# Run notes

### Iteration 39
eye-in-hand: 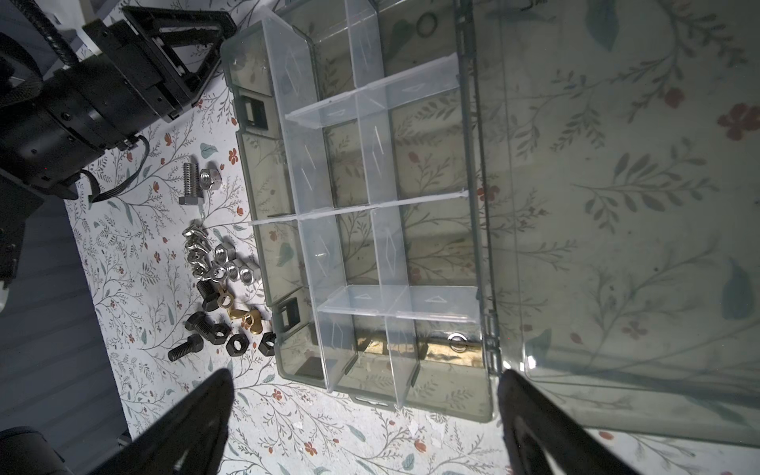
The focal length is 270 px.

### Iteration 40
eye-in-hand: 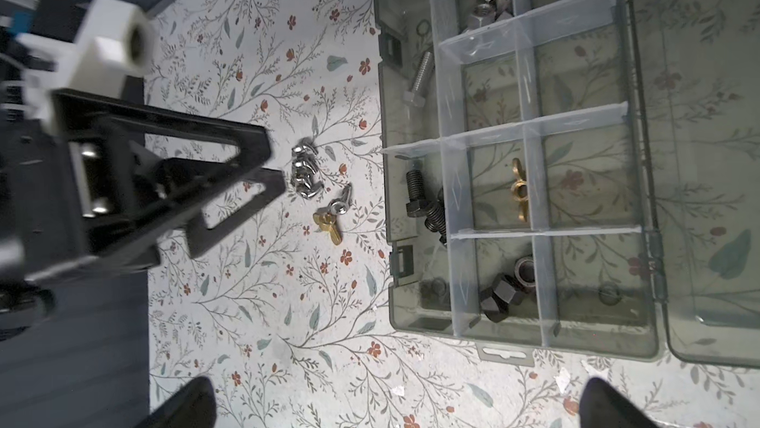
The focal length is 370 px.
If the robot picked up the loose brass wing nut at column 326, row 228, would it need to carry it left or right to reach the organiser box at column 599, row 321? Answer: right
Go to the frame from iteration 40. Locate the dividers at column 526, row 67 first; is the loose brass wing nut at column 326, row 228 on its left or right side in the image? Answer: left
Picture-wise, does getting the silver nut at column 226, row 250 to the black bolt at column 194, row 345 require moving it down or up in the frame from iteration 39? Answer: down
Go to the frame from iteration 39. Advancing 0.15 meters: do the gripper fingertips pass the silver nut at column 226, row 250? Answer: No
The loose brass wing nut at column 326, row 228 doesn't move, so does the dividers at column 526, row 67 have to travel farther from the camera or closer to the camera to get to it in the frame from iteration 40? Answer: farther
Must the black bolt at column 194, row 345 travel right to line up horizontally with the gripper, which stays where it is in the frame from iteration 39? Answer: Yes
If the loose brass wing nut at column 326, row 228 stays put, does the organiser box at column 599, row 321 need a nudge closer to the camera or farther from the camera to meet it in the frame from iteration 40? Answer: farther
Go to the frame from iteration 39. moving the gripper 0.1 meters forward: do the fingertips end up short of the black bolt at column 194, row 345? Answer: Yes
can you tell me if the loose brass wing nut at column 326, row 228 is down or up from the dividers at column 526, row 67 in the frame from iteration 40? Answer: down
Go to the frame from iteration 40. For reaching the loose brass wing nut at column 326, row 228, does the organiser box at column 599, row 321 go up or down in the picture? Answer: up
